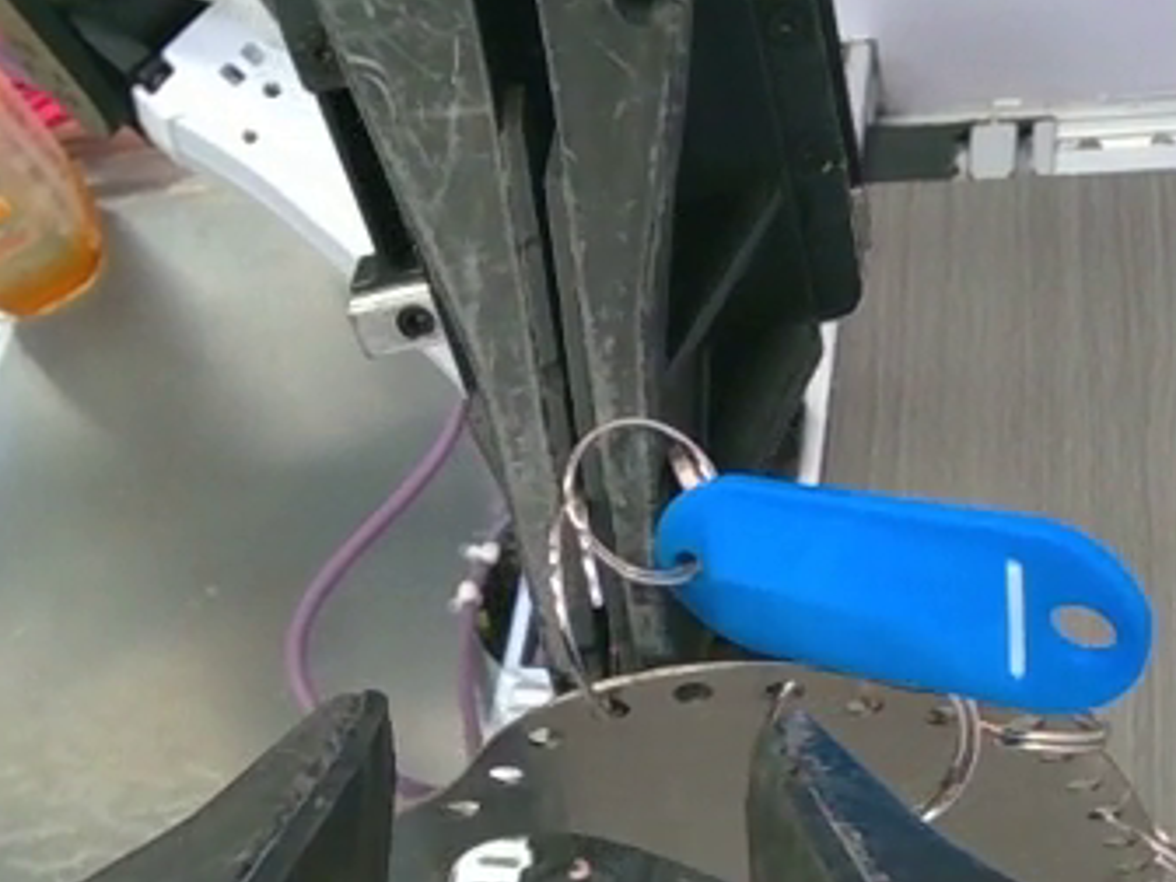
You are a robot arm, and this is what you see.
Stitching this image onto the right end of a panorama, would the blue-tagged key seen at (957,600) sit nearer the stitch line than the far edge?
No.
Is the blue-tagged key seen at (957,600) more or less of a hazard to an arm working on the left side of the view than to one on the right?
Less.
